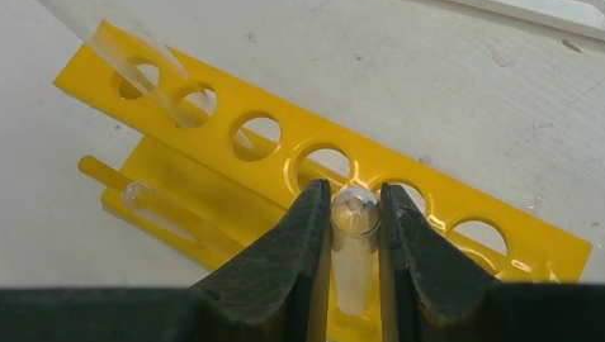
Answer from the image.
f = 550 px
As the crow flies, the surface at (584,31) to the surface at (179,271) is 25.9 centimeters.
Looking through the camera, the surface at (584,31) is about 28.8 centimeters away.
A straight line from the surface at (292,188) to the surface at (483,99) would be 14.6 centimeters long.
Measured from the camera, the farther of the surface at (260,183) and the surface at (80,110) is the surface at (80,110).
Measured from the camera, the surface at (483,99) is 29.9 centimeters away.
